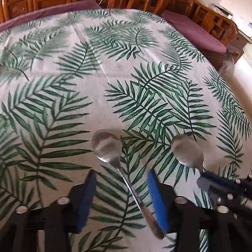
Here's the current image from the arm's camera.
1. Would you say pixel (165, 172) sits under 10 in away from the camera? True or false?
true
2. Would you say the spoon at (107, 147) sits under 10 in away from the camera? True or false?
true
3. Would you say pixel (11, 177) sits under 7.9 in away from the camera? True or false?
true
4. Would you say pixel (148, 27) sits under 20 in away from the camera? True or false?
true
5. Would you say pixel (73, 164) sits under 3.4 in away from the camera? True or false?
false
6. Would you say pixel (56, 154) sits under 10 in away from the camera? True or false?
true
